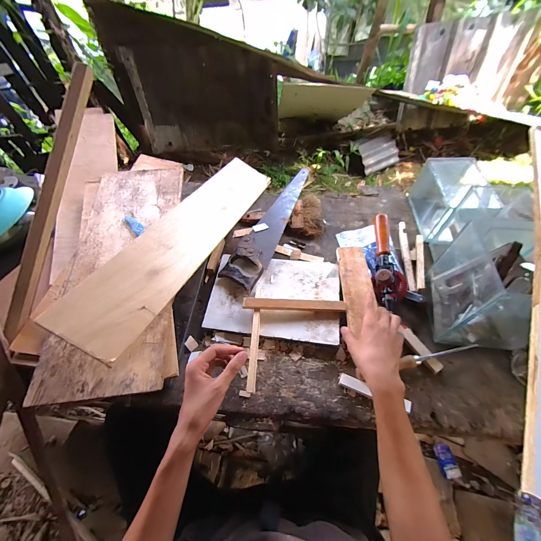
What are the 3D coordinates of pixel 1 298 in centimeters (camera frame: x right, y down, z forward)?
(-58.4, 6.0, 56.2)

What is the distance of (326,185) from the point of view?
7.038 ft

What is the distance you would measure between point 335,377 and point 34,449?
634 millimetres

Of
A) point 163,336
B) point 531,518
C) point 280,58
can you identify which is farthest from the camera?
point 280,58

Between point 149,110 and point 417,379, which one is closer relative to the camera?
point 417,379

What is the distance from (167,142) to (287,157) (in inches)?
42.26

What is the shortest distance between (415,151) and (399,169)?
1.146 ft

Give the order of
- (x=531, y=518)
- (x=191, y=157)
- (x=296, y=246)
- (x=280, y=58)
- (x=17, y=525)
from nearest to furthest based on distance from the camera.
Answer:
1. (x=296, y=246)
2. (x=531, y=518)
3. (x=17, y=525)
4. (x=280, y=58)
5. (x=191, y=157)

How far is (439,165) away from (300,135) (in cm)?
189.4

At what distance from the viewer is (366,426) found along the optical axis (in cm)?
45.9

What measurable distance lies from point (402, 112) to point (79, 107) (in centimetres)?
266.5

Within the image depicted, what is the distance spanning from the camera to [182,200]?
0.625m

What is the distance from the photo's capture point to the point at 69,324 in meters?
0.386

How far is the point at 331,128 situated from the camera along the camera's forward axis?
2.540 metres

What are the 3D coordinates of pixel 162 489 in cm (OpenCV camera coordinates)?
(-13.9, 28.1, 33.1)

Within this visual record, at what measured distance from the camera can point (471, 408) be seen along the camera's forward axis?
45.9 centimetres

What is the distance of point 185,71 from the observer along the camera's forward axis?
2009mm

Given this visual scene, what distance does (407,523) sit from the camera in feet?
1.081

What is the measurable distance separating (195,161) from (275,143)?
74.4 centimetres

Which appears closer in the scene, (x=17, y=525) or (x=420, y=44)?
(x=17, y=525)

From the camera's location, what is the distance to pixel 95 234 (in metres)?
0.566

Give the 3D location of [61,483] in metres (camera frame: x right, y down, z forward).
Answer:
(-0.798, 0.815, 0.988)

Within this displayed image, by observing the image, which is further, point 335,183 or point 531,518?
point 335,183
